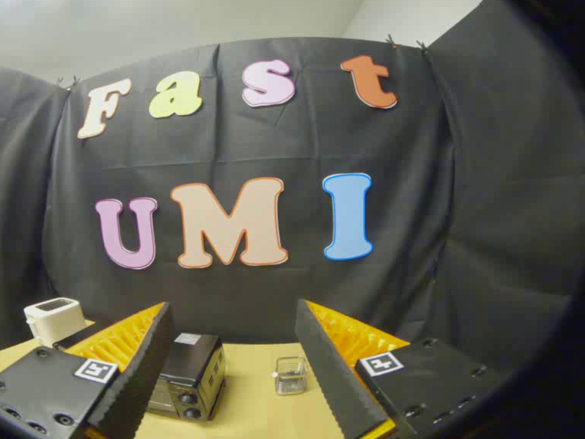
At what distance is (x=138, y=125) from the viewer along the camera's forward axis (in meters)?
0.746

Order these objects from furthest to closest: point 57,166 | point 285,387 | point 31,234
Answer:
1. point 57,166
2. point 31,234
3. point 285,387

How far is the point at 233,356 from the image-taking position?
0.680 metres

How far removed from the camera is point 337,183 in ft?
2.548

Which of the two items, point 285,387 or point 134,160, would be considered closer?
point 285,387

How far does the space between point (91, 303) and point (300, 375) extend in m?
0.918

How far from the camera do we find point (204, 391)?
1.122 ft

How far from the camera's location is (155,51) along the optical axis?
76.7 cm

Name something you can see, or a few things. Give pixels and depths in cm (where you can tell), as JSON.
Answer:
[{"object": "tan table", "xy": [269, 411]}, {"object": "small black metal toaster oven", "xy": [188, 377], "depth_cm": 33.7}]

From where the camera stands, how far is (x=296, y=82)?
0.763m

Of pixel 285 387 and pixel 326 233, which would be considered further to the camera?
pixel 326 233

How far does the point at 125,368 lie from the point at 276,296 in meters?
0.759

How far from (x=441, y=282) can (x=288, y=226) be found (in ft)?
2.169

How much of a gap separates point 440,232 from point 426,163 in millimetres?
284

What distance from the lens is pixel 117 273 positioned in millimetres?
765

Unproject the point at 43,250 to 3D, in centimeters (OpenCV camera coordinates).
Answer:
(-109.4, 19.2, 69.9)

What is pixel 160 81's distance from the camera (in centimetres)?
74.5

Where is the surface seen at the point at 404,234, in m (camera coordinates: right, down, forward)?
(0.383, 0.062, 0.790)
